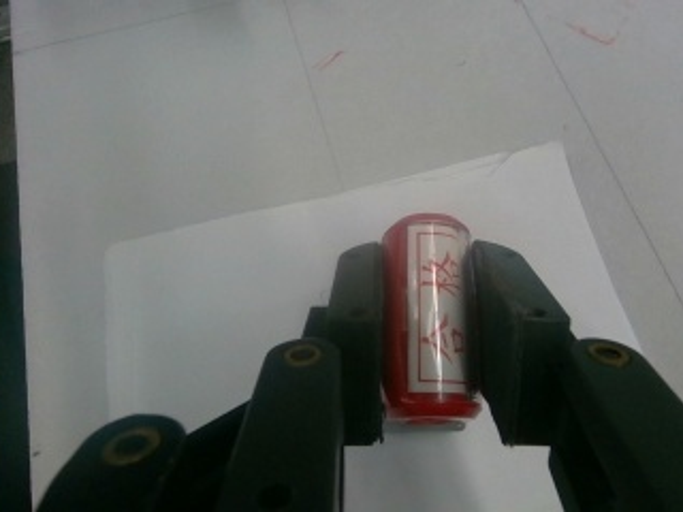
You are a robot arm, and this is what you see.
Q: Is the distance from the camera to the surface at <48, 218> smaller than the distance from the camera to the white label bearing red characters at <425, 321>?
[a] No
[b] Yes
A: a
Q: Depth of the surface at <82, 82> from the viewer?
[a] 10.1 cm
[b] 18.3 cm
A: b
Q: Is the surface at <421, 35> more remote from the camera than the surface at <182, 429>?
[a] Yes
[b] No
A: a
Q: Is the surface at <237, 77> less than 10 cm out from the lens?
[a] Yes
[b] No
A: b
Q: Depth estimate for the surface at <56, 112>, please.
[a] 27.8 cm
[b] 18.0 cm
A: b
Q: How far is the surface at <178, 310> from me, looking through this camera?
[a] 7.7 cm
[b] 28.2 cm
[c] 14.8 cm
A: c
